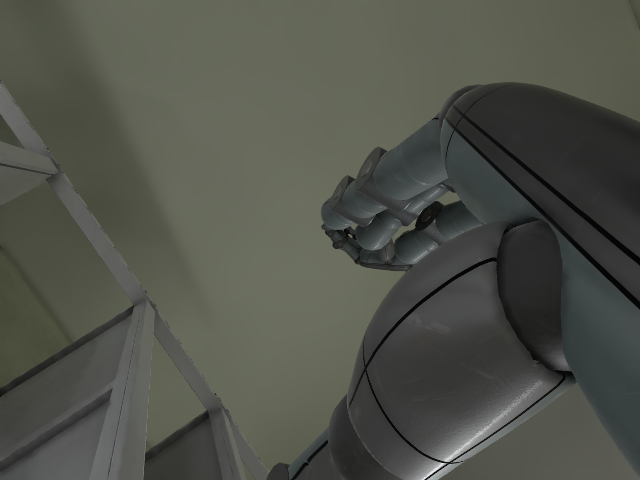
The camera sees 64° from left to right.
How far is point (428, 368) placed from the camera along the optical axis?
0.091 metres

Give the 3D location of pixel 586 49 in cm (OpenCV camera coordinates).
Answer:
(126.1, -90.1, 242.9)

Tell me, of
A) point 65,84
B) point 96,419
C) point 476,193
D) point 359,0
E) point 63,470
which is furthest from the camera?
point 359,0

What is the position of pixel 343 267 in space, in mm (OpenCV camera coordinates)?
(99, 116, 2158)

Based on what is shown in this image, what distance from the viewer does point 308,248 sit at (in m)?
2.107

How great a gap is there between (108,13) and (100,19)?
36 mm

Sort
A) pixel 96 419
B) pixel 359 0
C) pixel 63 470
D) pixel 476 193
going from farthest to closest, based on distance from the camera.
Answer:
pixel 359 0 > pixel 96 419 > pixel 63 470 > pixel 476 193

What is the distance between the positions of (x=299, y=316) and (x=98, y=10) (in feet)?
4.459

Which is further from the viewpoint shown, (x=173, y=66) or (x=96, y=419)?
(x=173, y=66)

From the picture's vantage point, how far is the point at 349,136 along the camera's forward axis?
212.0 centimetres

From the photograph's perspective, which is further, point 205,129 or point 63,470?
point 205,129

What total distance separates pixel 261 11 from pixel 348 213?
1.976m

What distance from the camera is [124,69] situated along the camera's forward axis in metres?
1.851

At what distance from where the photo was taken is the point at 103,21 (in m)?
1.819

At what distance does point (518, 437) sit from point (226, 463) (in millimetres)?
1618

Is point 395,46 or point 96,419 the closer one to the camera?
point 96,419

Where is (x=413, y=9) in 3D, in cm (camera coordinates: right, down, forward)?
(39.3, -96.9, 215.8)

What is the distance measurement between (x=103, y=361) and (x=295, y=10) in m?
1.616

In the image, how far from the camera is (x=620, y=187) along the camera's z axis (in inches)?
2.99

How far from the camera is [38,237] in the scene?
181.4 centimetres

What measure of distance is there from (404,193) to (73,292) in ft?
6.331

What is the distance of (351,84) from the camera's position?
2.105 m

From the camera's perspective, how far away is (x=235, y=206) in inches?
79.00
